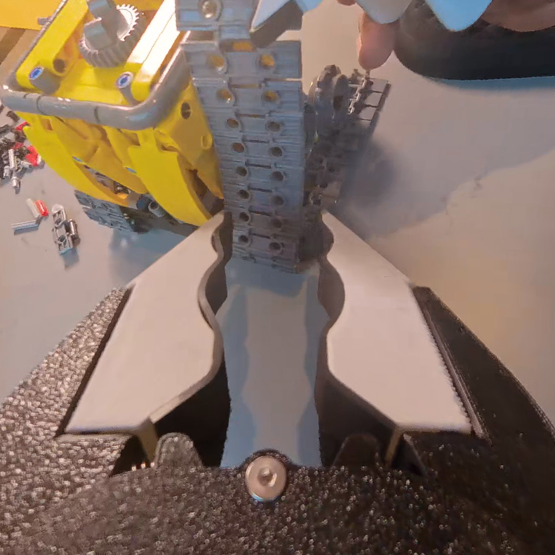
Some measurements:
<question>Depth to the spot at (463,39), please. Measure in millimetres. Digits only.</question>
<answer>204</answer>
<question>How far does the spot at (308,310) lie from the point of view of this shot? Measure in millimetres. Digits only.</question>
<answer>197</answer>
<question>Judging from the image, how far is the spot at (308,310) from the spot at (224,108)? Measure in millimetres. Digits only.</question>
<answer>115</answer>
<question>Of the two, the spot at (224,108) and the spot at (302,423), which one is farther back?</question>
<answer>spot at (302,423)</answer>
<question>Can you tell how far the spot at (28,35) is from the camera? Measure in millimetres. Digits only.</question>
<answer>373</answer>
